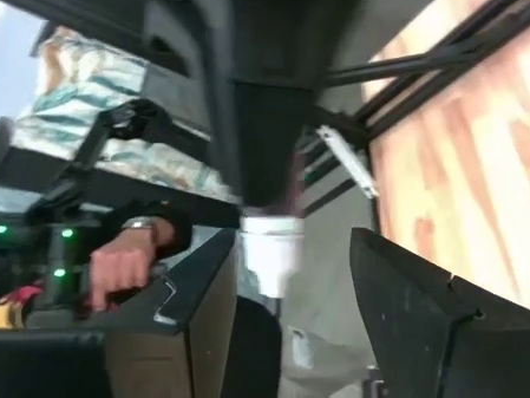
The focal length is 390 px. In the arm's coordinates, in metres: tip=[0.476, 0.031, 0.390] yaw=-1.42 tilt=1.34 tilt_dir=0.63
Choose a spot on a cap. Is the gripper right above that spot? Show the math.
Cap: at (269, 250)
Going straight down, the gripper lands at: (301, 247)
Error right in the picture ≈ -0.007 m
Error up in the picture ≈ 0.000 m
Picture right, in the arm's axes = (cos(yaw), sin(yaw)) = (cos(-1.42), sin(-1.42)) = (0.150, -0.989)
Picture up, in the arm's axes = (-sin(yaw), cos(yaw)) = (0.989, 0.150)
Move = error right × picture right + error up × picture up = -0.007 × (0.150, -0.989) + 0.000 × (0.989, 0.150) = (-0.001, 0.007) m
Goal = tip + move = (0.476, 0.031) + (-0.001, 0.007) = (0.475, 0.038) m
Length of the move = √((-0.001)² + 0.007²) = 0.007 m
Lined up (within 0.02 m)? 0.007 < 0.02, so yes
